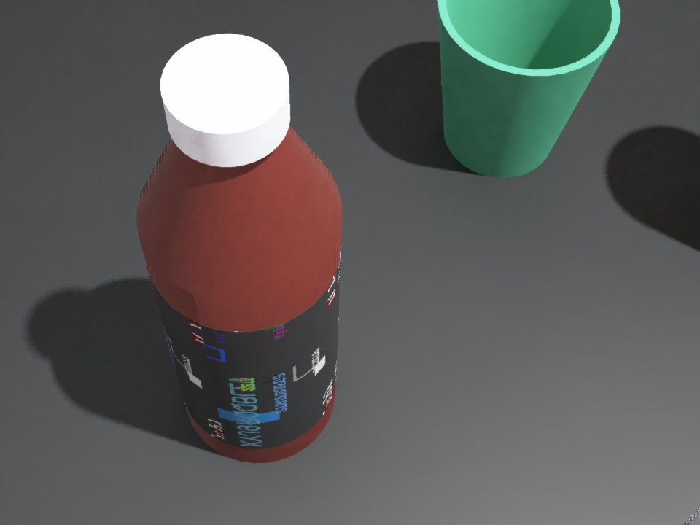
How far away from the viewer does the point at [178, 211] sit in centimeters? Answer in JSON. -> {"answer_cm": 27.4}
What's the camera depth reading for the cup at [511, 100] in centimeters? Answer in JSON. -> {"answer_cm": 40.4}
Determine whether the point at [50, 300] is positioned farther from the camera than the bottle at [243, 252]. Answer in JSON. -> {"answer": true}
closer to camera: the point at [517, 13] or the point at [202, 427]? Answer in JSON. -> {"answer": "point at [202, 427]"}
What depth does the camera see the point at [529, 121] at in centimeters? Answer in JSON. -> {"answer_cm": 41.7}
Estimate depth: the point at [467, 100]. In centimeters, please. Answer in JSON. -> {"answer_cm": 41.8}
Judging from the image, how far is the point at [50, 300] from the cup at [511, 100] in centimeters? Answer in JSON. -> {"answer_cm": 19.6}
